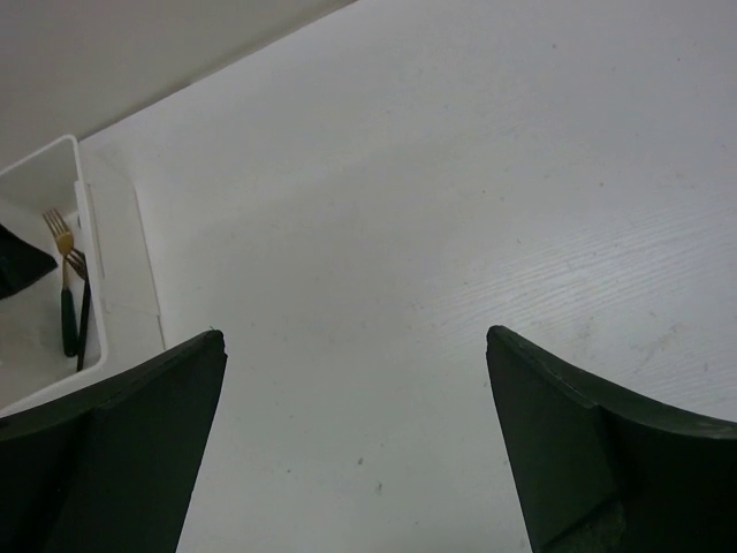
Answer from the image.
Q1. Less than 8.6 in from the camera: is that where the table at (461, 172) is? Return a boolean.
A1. False

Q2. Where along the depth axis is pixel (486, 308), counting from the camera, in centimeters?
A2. 40.1 cm

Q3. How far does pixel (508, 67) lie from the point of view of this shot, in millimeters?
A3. 452 mm

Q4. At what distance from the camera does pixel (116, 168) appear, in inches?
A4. 22.7 in

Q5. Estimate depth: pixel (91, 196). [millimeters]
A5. 466 mm

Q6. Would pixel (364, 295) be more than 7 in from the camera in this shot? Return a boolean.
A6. True

